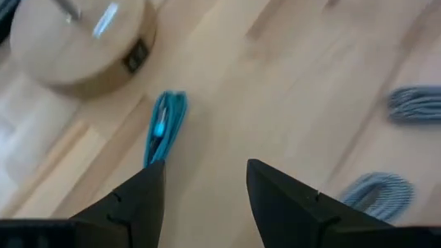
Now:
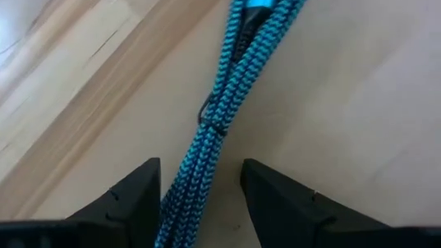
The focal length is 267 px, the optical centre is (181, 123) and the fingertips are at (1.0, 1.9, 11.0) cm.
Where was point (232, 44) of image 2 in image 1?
[148, 153]
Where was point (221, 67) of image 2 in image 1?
[144, 164]
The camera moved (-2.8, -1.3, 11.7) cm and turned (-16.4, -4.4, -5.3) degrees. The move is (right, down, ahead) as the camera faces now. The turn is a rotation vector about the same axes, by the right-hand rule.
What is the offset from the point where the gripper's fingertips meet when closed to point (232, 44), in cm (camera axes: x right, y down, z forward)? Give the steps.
Same point in image 1: (148, 153)
Lens distortion: small
With the camera's turn undone = (148, 153) rotated by (16.4, 4.4, 5.3) degrees = (169, 74)
Parallax in x = 169 − 232 = -63 px
Pixels from centre = 169 − 181 = -12 px
Depth = (focal length × move right − pixels from centre × move ahead) / parallax = (267 × (-2.8) − (-12) × 11.7) / (-63) = (-747.6 − (-140.4)) / (-63) = -607.2 / (-63) = 9.6 cm
Right of the camera = (x − centre x) × depth / focal length = (232 − 181) × 9.6 / 267 = 1.8 cm
Down from the camera = (y − centre y) × depth / focal length = (44 − 123) × 9.6 / 267 = -2.8 cm
Offset = (right, down, depth) − fingertips = (1.8, -2.8, 9.6) − (1.0, 1.9, 11.0) = (0.8, -4.7, -1.4) cm
Would closing now pinch that exact spot? no
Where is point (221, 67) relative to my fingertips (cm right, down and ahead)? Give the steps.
Same point in image 1: (144, 164)
Lens distortion: small
With the camera's turn undone = (144, 164) rotated by (16.4, 4.4, 5.3) degrees = (165, 84)
Parallax in x = 165 − 221 = -56 px
Pixels from centre = 165 − 181 = -16 px
Depth = (focal length × move right − pixels from centre × move ahead) / parallax = (267 × (-2.8) − (-16) × 11.7) / (-56) = (-747.6 − (-187.2)) / (-56) = -560.4 / (-56) = 10.0 cm
Right of the camera = (x − centre x) × depth / focal length = (221 − 181) × 10.0 / 267 = 1.5 cm
Down from the camera = (y − centre y) × depth / focal length = (67 − 123) × 10.0 / 267 = -2.1 cm
Offset = (right, down, depth) − fingertips = (1.5, -2.1, 10.0) − (1.0, 1.9, 11.0) = (0.5, -4.0, -1.0) cm
Would closing now pinch that exact spot? no
